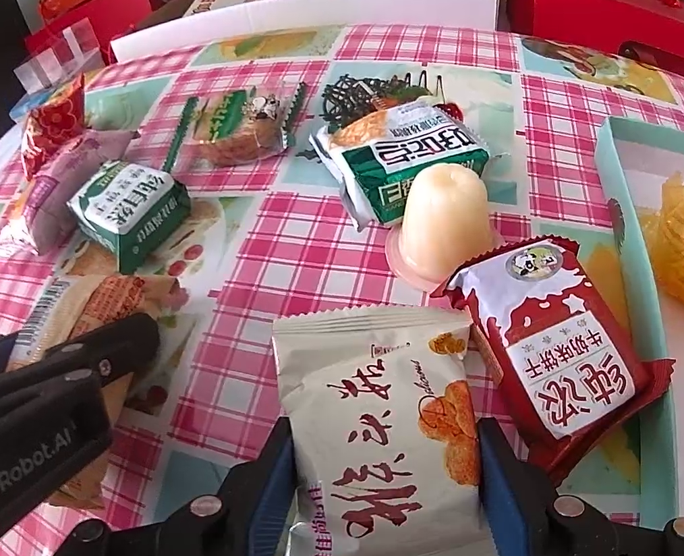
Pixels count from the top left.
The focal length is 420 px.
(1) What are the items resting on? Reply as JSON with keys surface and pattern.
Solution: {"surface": "table with a tablecloth", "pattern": "pink and white checks with fruit prints"}
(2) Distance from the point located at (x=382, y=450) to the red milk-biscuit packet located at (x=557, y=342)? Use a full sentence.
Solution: The segment joining the red milk-biscuit packet located at (x=557, y=342) and the point located at (x=382, y=450) has a length of 0.060 m.
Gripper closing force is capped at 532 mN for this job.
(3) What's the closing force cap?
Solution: The closing force is capped at 532 mN.
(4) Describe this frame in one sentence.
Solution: A gripper's dark jaws hold a pale snack packet, with other packaged snacks and a jelly cup spread around it.
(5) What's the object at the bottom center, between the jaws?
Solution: pale printed snack packet
